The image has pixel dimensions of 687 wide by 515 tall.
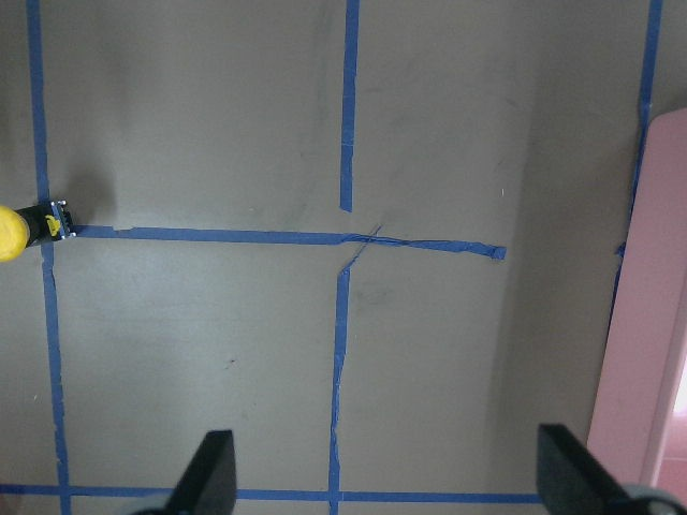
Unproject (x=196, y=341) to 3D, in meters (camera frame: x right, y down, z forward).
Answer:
(-0.126, 0.070, 0.424)

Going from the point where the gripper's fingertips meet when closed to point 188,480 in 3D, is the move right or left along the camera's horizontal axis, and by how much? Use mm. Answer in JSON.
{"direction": "left", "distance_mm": 49}

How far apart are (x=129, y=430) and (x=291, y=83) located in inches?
12.91

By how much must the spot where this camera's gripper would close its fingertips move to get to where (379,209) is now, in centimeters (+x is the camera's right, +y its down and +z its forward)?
(1.6, -9.8, 24.6)

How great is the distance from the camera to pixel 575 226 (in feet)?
1.355

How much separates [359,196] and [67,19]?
26.0 cm

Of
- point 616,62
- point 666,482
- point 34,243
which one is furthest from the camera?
point 666,482

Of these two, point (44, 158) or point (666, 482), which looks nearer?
point (44, 158)

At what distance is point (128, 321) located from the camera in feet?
1.378

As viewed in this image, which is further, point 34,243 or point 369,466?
point 369,466

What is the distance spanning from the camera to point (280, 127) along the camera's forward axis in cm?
39.3

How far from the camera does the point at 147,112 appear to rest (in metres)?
0.389

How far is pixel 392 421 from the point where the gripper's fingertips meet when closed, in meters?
0.295

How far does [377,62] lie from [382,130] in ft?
0.168

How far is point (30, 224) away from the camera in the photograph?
352mm

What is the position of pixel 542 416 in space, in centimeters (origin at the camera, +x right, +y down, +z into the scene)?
(17.6, 14.0, 44.4)

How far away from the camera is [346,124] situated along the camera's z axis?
0.394 meters

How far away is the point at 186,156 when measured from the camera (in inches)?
15.58

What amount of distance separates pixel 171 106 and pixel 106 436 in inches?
11.40

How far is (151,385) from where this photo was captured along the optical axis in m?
0.431

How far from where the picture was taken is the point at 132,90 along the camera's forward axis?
38.6cm

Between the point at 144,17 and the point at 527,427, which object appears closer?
the point at 144,17

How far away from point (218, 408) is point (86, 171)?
0.226 meters

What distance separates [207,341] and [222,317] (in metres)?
0.026

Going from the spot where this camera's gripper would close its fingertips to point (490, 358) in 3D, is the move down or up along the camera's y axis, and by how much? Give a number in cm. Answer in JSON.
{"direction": "down", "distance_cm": 2.9}

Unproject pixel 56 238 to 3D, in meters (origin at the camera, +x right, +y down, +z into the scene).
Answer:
(-0.223, -0.016, 0.384)

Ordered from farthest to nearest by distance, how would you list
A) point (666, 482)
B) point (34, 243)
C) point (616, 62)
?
point (666, 482) > point (616, 62) > point (34, 243)
